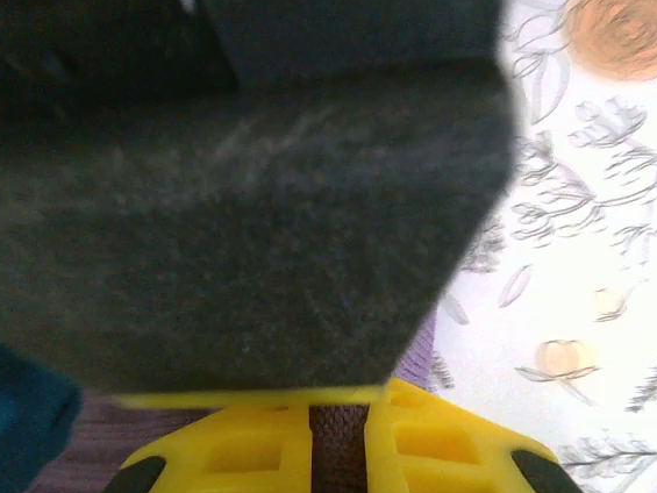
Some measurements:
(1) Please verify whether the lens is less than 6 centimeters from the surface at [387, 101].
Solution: Yep.
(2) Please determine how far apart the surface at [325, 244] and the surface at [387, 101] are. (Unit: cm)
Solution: 1.2 centimeters.
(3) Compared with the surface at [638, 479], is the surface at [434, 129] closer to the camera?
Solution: Yep.
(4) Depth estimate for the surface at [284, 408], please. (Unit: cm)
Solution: 8.0 centimeters.
